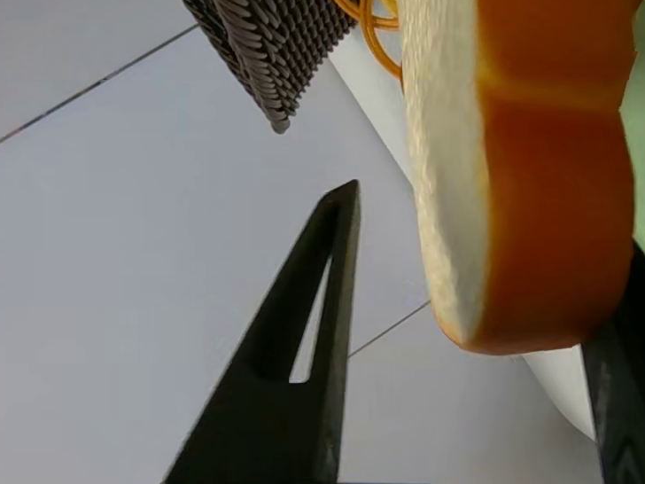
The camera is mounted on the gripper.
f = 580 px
Input: Check whether the distance from the camera to pixel (306,81) is below 30 in.
Output: Yes.
Input: How far do you reckon pixel (615,230) is from the crust at (553,202) (inches)?
Output: 0.4
Input: Give the depth of pixel (639,45) relative to the camera. Answer in inches.
Output: 6.8
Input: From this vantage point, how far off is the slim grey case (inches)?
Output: Not in frame.
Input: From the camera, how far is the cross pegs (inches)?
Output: Not in view.
